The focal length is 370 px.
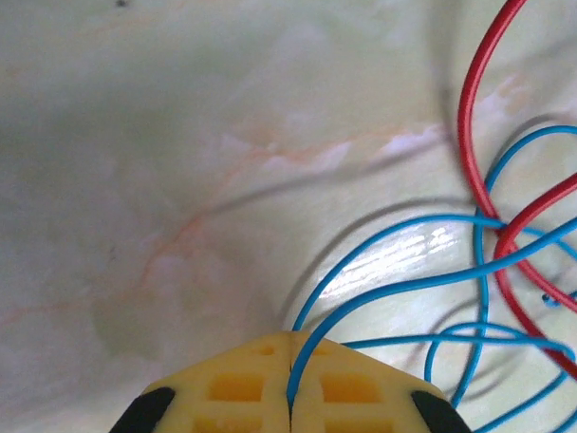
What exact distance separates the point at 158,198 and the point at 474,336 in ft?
0.321

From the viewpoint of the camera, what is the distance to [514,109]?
9.7 centimetres

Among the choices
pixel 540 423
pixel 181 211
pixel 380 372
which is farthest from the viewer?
pixel 540 423

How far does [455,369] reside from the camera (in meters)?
0.115

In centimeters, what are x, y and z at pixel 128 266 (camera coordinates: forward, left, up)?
(8.7, 3.7, -1.2)

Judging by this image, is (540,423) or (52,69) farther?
(540,423)

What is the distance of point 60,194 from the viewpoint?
0.080 meters

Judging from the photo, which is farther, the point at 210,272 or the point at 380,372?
the point at 210,272

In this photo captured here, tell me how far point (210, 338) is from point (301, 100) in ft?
0.207

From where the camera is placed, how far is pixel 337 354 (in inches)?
2.86

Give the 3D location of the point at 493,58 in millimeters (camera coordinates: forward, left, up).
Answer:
(93, -52, 40)

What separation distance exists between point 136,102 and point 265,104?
0.028 metres

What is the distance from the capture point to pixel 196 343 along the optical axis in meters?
0.095

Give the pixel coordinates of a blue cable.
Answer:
(400,286)

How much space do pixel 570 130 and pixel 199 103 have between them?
98mm

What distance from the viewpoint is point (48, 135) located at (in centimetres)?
7.7

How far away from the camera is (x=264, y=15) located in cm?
8.0

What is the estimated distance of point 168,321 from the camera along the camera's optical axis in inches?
3.62
